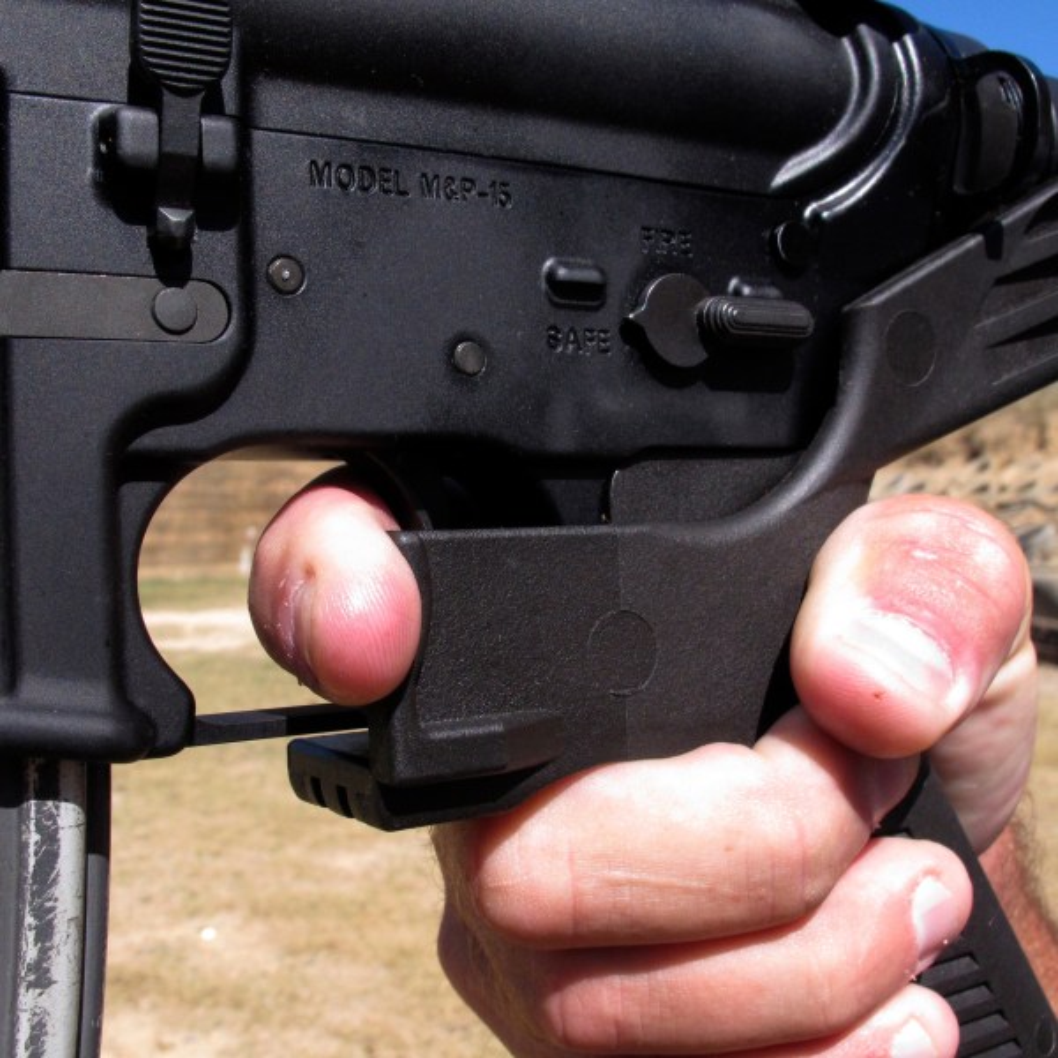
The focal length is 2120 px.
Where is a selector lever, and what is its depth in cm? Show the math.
Pixel: (713, 321)
Endpoints: (628, 318), (813, 325)
Size in the image = √((813 − 628)² + (325 − 318)²) = 185 px
Actual size ≈ 2.1 cm
Depth = focal length × actual size / size in the image = 2120 × 2.1 / 185 = 24.1 cm
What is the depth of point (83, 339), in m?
0.208
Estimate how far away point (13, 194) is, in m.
0.204
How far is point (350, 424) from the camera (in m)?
0.219
